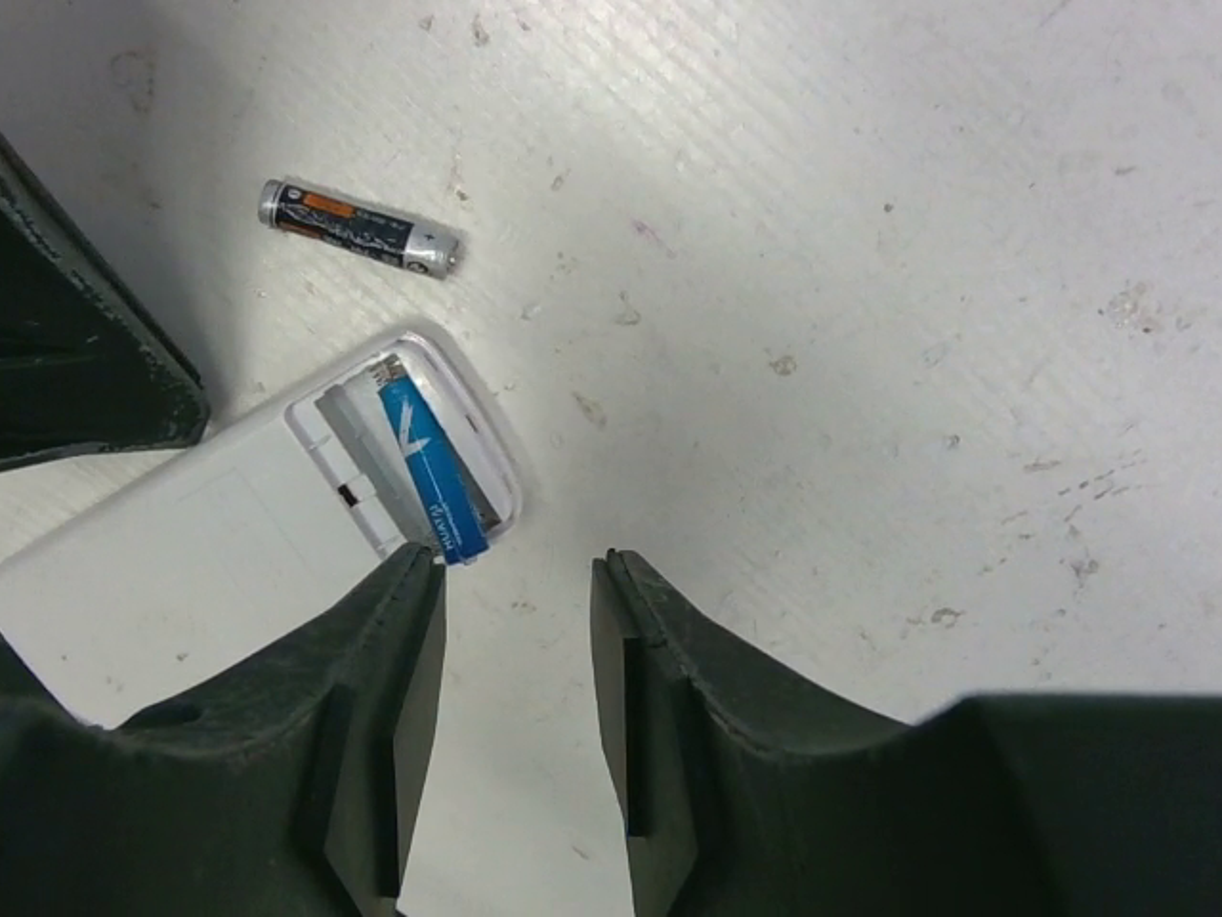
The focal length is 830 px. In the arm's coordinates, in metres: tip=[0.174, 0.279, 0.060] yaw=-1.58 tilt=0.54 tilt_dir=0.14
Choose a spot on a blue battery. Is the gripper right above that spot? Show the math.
Blue battery: pixel (422, 440)
Where the gripper would land: (537, 461)
Gap right in the picture: about -0.025 m
Gap up in the picture: about 0.008 m
Picture right, in the arm's axes = (cos(yaw), sin(yaw)) = (cos(-1.58), sin(-1.58)) = (-0.009, -1.000)
Picture up, in the arm's axes = (-sin(yaw), cos(yaw)) = (1.000, -0.009)
Move = gap right * picture right + gap up * picture up = -0.025 * (-0.009, -1.000) + 0.008 * (1.000, -0.009) = (0.008, 0.025) m
New position = tip + move = (0.174, 0.279) + (0.008, 0.025) = (0.182, 0.304) m
Distance to move = sqrt(0.008^2 + 0.025^2) = 0.026 m
Lined up (within 0.02 m)? 0.026 >= 0.02, so no
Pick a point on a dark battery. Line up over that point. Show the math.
Dark battery: pixel (400, 239)
Where the gripper would land: (537, 461)
Gap right in the picture: about -0.028 m
Gap up in the picture: about 0.052 m
Picture right, in the arm's axes = (cos(yaw), sin(yaw)) = (cos(-1.58), sin(-1.58)) = (-0.009, -1.000)
Picture up, in the arm's axes = (-sin(yaw), cos(yaw)) = (1.000, -0.009)
Move = gap right * picture right + gap up * picture up = -0.028 * (-0.009, -1.000) + 0.052 * (1.000, -0.009) = (0.052, 0.028) m
New position = tip + move = (0.174, 0.279) + (0.052, 0.028) = (0.226, 0.307) m
Distance to move = sqrt(0.052^2 + 0.028^2) = 0.059 m
Lined up already (within 0.02 m)? 0.059 >= 0.02, so no
